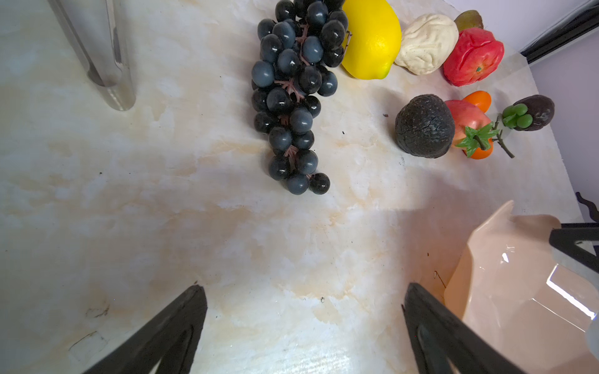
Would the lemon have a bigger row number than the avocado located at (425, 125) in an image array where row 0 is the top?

no

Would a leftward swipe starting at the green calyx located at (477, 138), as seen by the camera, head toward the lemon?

yes

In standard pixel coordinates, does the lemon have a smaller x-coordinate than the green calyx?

yes

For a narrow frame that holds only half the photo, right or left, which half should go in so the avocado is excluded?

left

